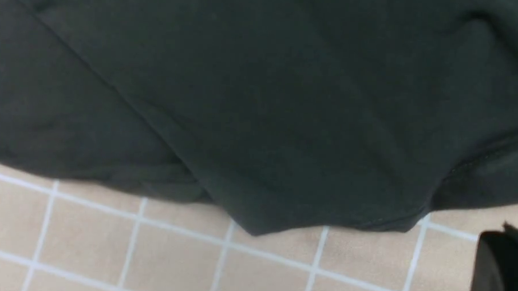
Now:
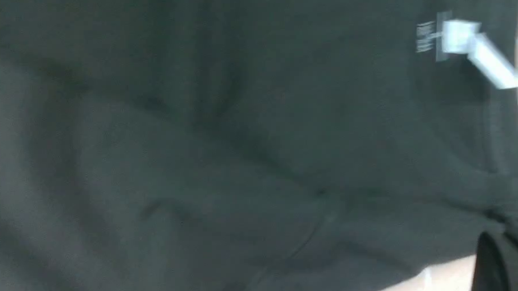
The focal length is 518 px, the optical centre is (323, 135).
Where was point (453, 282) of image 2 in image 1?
out of view
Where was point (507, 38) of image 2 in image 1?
out of view
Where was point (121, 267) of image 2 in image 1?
[408, 86]
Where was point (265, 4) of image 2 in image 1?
out of view
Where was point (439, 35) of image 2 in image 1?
out of view
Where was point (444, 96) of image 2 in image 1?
out of view
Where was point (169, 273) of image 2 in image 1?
[454, 106]
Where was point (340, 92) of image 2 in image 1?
out of view
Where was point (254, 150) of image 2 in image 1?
out of view
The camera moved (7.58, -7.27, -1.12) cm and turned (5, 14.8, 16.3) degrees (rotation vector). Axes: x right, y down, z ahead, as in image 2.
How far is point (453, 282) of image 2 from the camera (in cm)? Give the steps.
Same point in image 1: out of view, so can't triangulate
Depth by eye ≈ 30.8 cm
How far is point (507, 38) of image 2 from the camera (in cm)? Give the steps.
Same point in image 1: out of view, so can't triangulate
Depth by eye ≈ 32.8 cm
